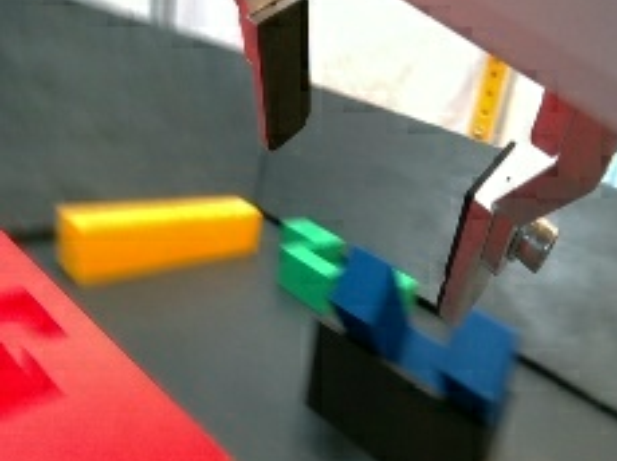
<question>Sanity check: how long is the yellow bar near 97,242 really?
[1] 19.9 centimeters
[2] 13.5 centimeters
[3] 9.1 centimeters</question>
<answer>1</answer>
